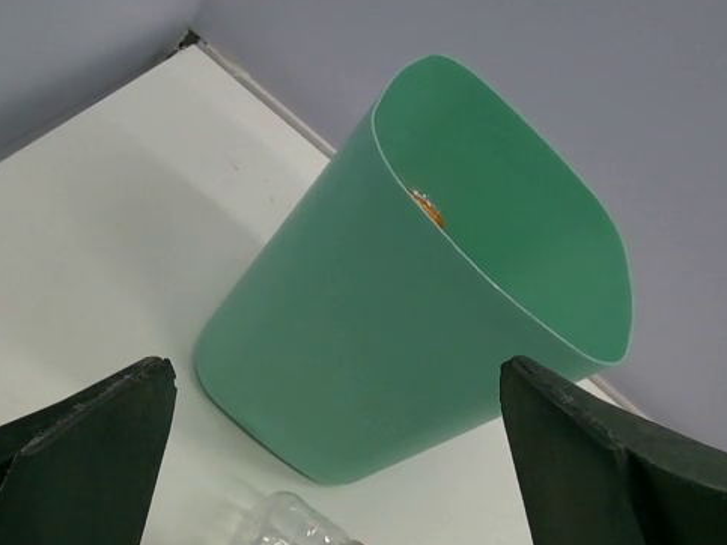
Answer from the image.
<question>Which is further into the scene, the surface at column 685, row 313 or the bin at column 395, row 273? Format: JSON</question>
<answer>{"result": "surface at column 685, row 313"}</answer>
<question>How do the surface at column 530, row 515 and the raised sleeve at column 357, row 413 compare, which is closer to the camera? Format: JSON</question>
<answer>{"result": null}</answer>
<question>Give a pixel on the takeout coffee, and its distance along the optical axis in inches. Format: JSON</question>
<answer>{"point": null, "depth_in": null}</answer>
